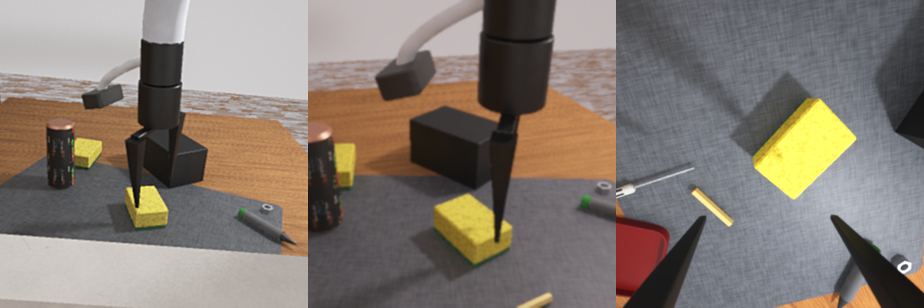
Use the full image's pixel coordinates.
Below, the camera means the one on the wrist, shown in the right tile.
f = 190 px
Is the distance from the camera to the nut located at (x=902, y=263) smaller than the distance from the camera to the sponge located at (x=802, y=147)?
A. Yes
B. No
B
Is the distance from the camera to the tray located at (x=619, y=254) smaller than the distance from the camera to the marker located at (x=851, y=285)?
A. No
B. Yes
B
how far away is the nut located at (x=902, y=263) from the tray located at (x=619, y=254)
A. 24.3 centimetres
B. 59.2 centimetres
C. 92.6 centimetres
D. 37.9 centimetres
D
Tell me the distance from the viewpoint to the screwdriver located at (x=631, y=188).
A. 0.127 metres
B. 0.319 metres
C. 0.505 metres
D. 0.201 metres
D
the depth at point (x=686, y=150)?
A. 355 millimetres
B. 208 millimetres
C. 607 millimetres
B
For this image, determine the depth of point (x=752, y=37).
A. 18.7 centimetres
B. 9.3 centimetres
A
